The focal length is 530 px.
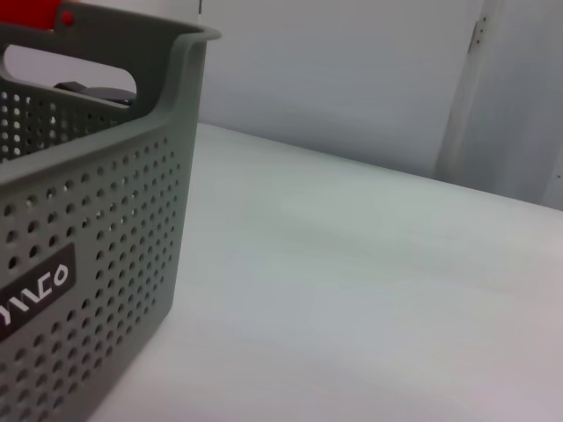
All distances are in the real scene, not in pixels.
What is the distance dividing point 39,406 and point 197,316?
16.1cm

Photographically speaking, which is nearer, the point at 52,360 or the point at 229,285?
the point at 52,360

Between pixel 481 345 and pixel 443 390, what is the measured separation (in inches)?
2.85

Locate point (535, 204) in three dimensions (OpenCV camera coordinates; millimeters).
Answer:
(392, -16, 818)

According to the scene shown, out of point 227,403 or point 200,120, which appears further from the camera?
point 200,120

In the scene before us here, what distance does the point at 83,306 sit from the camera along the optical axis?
24.3cm

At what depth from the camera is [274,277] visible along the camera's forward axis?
1.476 feet

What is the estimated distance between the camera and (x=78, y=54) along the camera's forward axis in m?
0.371

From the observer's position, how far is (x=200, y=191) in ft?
1.973

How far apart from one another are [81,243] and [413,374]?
0.239m

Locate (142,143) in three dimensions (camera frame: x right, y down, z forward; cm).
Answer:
(-6.3, -3.4, 25.8)

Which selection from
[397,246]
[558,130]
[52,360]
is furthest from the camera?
[558,130]

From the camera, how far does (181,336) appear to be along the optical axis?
1.181 ft

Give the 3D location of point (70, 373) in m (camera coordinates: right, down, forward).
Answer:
(-0.094, 0.073, 0.248)

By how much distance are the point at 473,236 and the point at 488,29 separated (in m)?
0.318

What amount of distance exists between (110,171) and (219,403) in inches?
6.04

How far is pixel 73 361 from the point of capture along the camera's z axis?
0.247 metres

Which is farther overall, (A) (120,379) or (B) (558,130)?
(B) (558,130)

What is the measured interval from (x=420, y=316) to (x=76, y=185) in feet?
1.006

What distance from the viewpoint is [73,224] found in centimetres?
21.9

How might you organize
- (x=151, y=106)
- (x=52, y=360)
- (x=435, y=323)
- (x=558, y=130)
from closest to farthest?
1. (x=52, y=360)
2. (x=151, y=106)
3. (x=435, y=323)
4. (x=558, y=130)

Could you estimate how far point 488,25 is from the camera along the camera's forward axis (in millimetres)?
739

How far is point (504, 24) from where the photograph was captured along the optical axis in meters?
0.734
